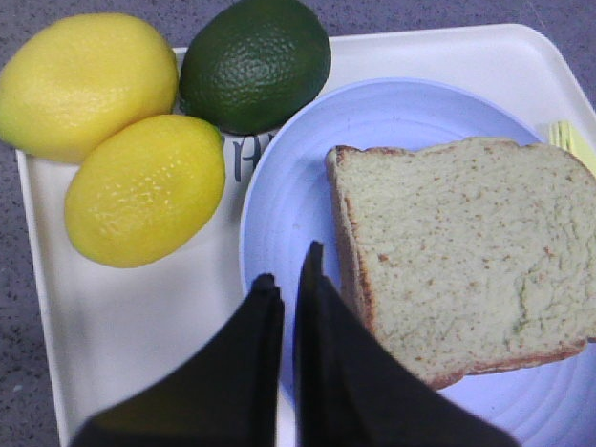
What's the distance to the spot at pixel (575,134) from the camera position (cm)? 34.9
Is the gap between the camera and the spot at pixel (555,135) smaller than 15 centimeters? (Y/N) N
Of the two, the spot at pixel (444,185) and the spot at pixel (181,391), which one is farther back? spot at pixel (444,185)
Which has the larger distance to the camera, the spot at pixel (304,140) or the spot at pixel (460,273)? spot at pixel (304,140)
